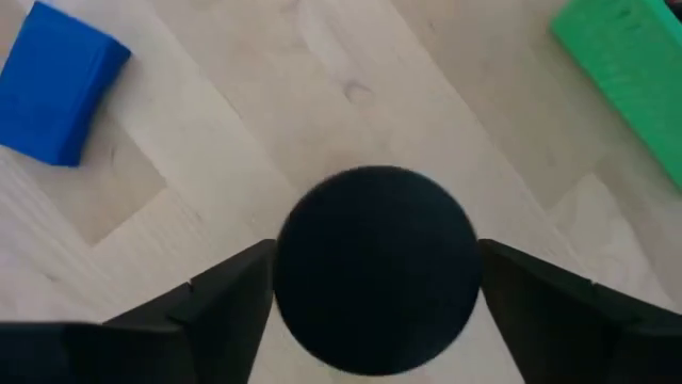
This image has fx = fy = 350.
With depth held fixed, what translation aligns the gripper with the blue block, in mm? 131 to the left, 58 up
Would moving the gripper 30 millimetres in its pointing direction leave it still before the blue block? yes
